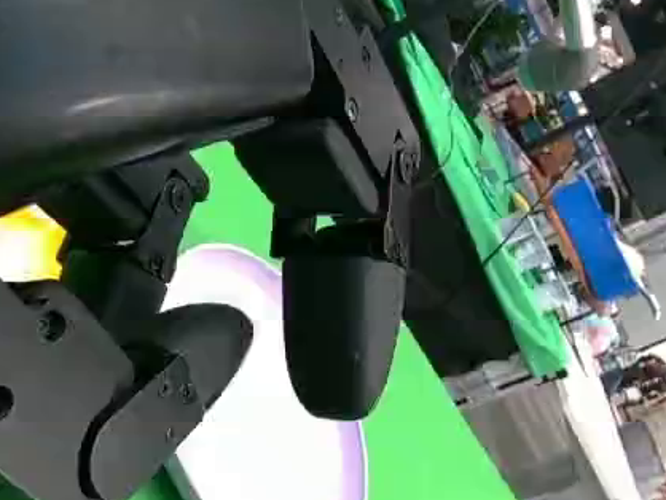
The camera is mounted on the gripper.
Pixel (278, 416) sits 15.2 inches from the camera.
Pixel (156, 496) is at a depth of 10.8 inches.
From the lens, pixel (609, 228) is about 50.1 inches away.
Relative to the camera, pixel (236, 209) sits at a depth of 18.8 inches.
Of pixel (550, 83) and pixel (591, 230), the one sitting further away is pixel (550, 83).
